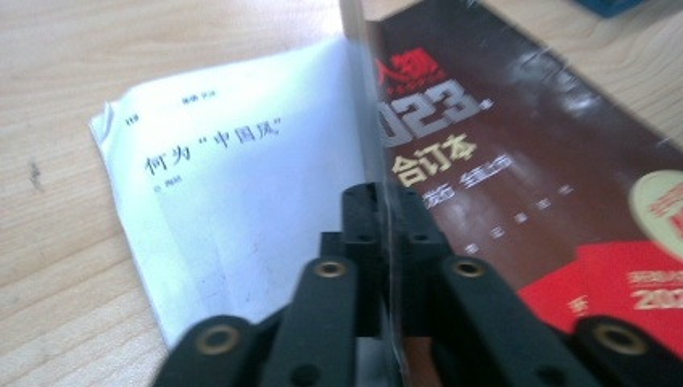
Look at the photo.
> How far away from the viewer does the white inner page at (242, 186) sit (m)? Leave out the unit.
0.13
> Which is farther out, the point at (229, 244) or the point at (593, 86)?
point at (593, 86)
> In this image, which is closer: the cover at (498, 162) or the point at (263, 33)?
cover at (498, 162)
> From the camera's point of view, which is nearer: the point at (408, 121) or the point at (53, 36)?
point at (408, 121)
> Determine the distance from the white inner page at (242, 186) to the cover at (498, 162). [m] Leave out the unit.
0.10
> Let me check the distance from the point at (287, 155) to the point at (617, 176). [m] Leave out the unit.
0.14
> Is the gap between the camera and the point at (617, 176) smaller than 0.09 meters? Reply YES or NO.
NO
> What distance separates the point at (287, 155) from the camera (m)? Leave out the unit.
0.14
